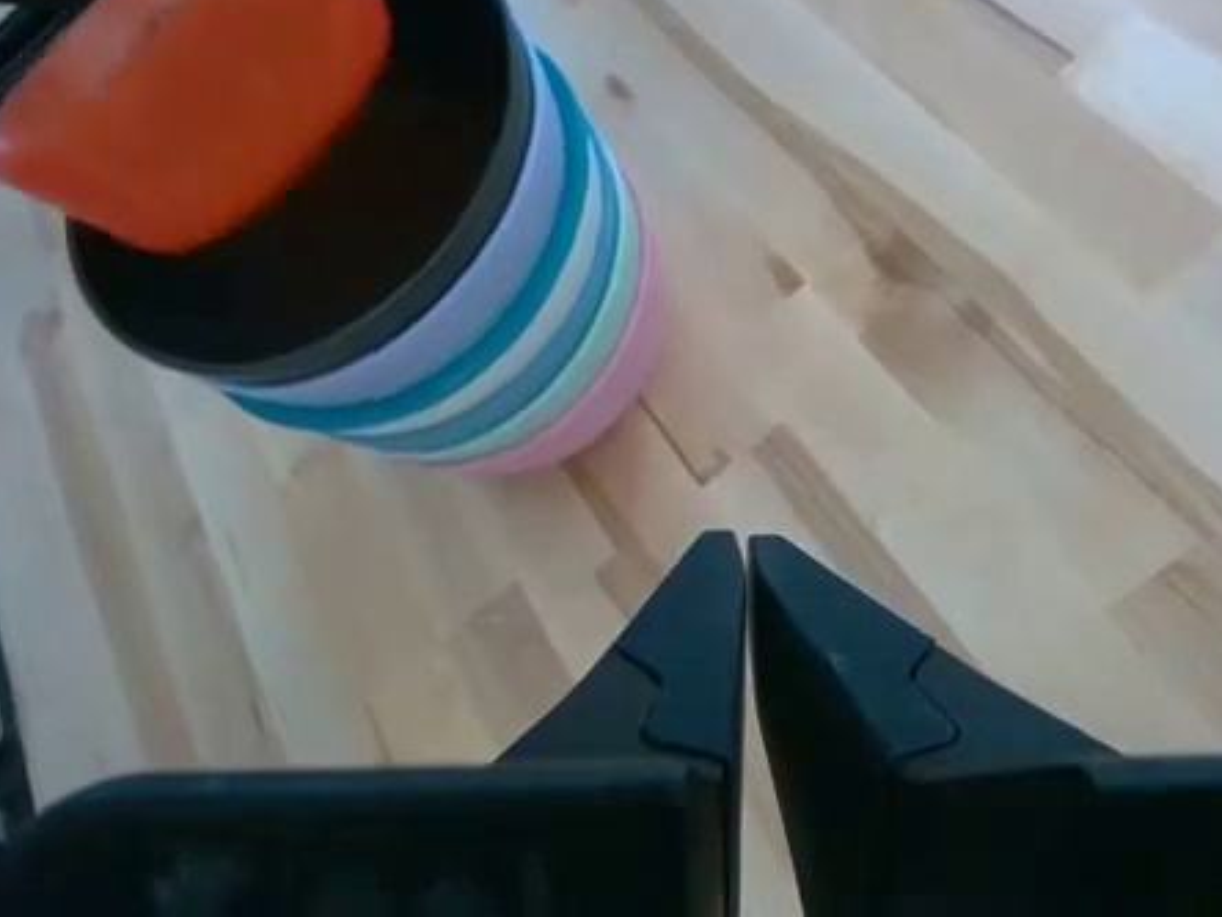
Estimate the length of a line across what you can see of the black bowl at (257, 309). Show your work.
True size ≈ 13.9 cm
Edges: (157, 361), (503, 1)
Size in pixels = √((503 − 157)² + (361 − 1)²) = 499 px
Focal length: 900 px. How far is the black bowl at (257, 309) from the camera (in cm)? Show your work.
Distance from the camera = focal length × true size ÷ size in pixels = 900 × 13.9 ÷ 499 = 25.1 cm
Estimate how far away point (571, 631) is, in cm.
36.9
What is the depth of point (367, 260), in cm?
25.4
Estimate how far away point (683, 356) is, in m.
0.390
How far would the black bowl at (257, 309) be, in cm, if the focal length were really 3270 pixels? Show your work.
Distance from the camera = focal length × true size ÷ size in pixels = 3270 × 13.9 ÷ 499 = 91.1 cm
